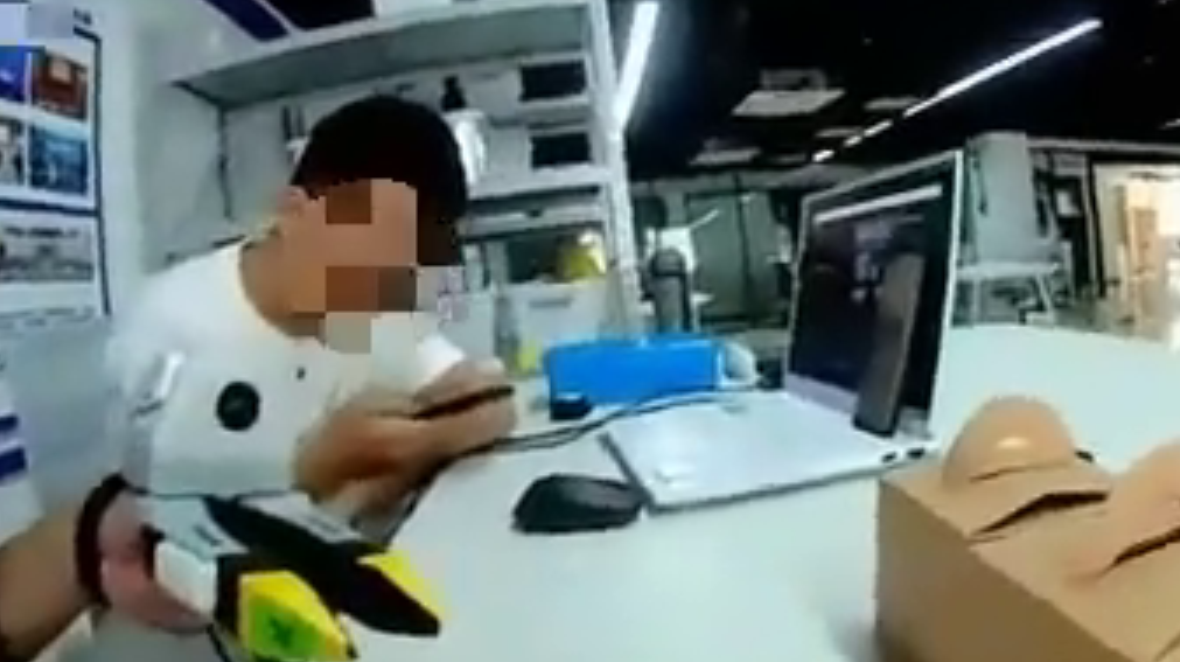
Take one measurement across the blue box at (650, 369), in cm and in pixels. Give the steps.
Real size: about 26.6 cm
Opposite edges: (544, 376), (719, 366)
Apparent size = sqrt((719 - 544)^2 + (376 - 366)^2) = 175 px
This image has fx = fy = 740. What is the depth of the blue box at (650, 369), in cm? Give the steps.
Distance from the camera = focal length * real size / apparent size = 740 * 26.6 / 175 = 112.5 cm
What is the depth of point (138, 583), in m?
0.302
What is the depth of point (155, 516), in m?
0.271
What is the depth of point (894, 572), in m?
0.298
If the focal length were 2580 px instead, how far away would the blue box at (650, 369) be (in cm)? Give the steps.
Distance from the camera = focal length * real size / apparent size = 2580 * 26.6 / 175 = 392.2 cm
